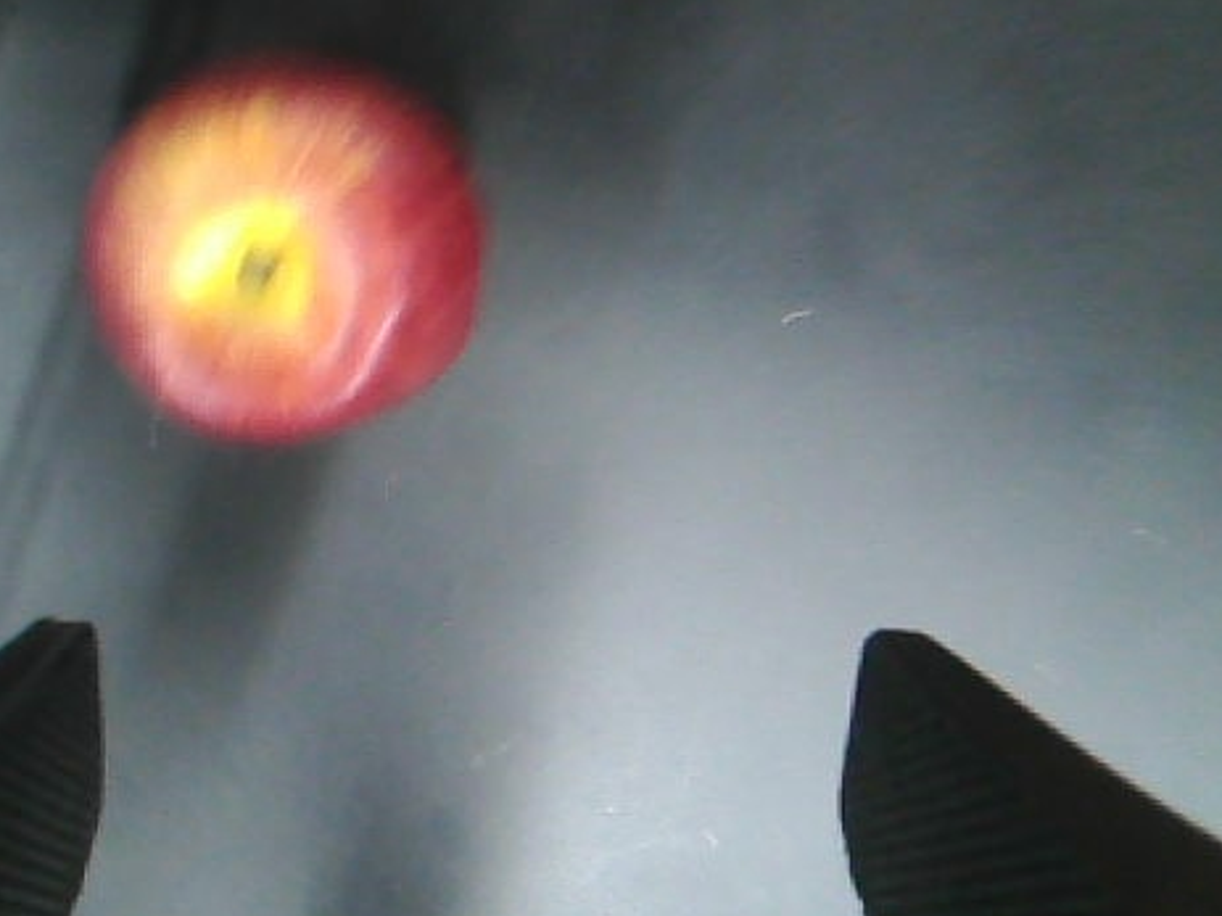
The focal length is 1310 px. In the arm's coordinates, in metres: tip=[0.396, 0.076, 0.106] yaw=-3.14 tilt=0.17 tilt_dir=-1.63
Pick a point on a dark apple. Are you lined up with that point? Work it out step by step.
Dark apple: at (283, 215)
Spot straight below the gripper: (470, 358)
Gap right in the image ≈ -0.035 m
Gap up in the image ≈ 0.038 m
Image right, in the arm's axes = (cos(yaw), sin(yaw)) = (cos(-3.14), sin(-3.14)) = (-1.000, -0.002)
Image up, in the arm's axes = (-sin(yaw), cos(yaw)) = (0.002, -1.000)
Move = gap right * image right + gap up * image up = -0.035 * (-1.000, -0.002) + 0.038 * (0.002, -1.000) = (0.035, -0.038) m
Goal = tip + move = (0.396, 0.076) + (0.035, -0.038) = (0.431, 0.038) m
Length of the move = sqrt(0.035^2 + (-0.038)^2) = 0.052 m
Lined up (within 0.02 m)? 0.052 >= 0.02, so no
